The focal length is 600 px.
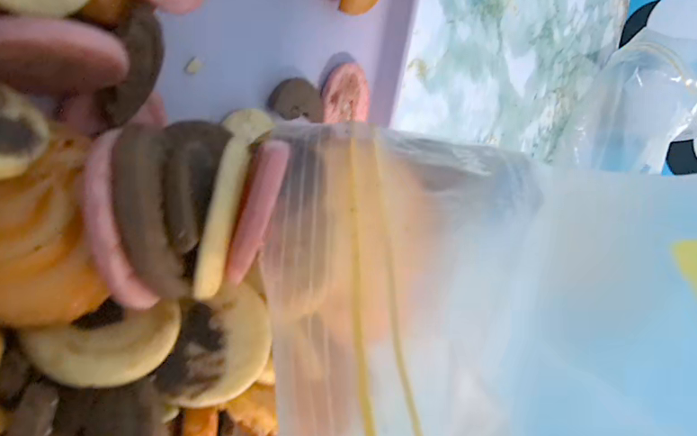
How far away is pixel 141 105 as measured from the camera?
0.422 ft

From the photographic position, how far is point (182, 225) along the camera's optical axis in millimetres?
104

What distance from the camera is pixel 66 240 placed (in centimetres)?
9.8

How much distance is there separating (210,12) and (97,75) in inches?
2.41

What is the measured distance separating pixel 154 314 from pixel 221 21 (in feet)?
0.30

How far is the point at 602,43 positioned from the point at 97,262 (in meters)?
0.64

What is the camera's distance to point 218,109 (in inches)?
6.95

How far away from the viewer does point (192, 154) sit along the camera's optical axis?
11.0cm

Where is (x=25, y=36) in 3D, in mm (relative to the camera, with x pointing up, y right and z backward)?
(28, -53, -95)

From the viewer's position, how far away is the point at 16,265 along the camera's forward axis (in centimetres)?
9.4

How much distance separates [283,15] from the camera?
0.639 feet

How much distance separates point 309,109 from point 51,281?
0.13 metres

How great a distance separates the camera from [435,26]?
0.30m

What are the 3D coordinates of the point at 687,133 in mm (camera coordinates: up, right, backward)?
(65, 290, -576)

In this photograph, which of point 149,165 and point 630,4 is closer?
point 149,165

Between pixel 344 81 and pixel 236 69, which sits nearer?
pixel 236 69

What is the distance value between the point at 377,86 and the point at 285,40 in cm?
6.1

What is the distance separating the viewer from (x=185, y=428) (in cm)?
13.8

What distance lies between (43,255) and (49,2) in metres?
0.04

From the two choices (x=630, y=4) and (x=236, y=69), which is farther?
(x=630, y=4)

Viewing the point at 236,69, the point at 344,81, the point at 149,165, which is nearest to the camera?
the point at 149,165

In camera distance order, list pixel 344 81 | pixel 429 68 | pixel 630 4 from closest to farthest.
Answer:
pixel 344 81 → pixel 429 68 → pixel 630 4

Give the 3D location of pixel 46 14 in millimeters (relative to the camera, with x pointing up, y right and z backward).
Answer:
(32, -52, -101)
